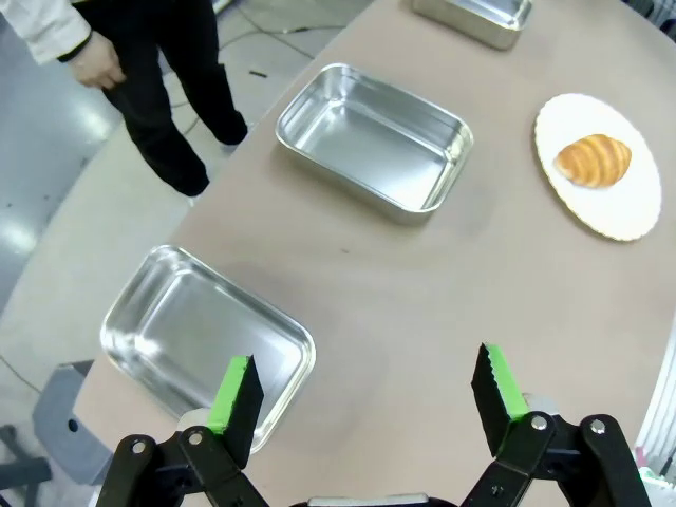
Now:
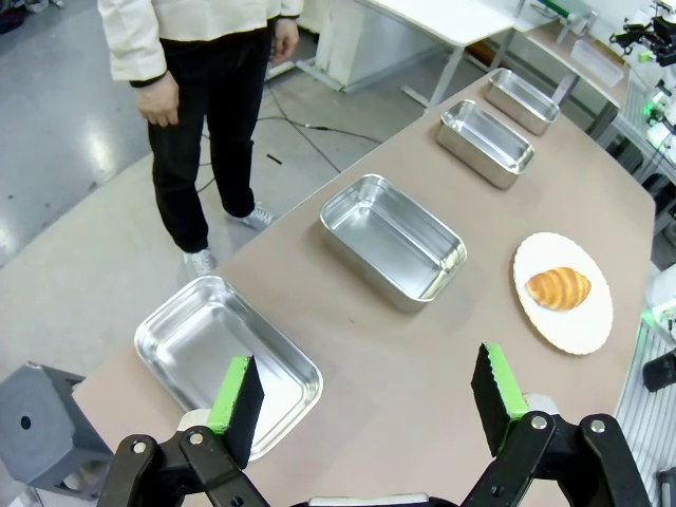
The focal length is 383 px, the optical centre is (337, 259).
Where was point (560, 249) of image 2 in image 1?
[587, 112]
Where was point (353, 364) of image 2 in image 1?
[357, 305]
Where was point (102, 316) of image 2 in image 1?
hidden
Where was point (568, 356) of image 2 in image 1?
[617, 243]
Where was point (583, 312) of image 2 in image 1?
[627, 187]
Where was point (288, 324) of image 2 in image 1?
[271, 273]
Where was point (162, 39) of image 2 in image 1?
[74, 4]
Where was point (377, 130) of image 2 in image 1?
hidden
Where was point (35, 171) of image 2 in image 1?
[25, 170]
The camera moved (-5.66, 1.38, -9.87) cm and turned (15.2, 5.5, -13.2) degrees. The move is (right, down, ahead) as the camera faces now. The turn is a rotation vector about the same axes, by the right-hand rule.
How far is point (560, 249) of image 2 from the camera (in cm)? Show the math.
Match in image 1: (587, 112)
Lens distortion: too large to triangulate
Depth by eye ≈ 60.3 cm
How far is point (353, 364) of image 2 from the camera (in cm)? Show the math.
Match in image 1: (357, 305)
Lens distortion: small
Without the rotation = (357, 305) rotated by (-15.2, -5.5, 13.2) degrees = (296, 413)
Parallax in x = 296 − 353 = -57 px
Pixels from centre = 296 − 337 = -41 px
Depth = (focal length × move right − pixels from centre × move ahead) ÷ parallax = (383 × (-5.66) − (-41) × (-9.87)) ÷ (-57) = (-2167.78 − 404.67) ÷ (-57) = -2572.45 ÷ (-57) = 45.1 cm
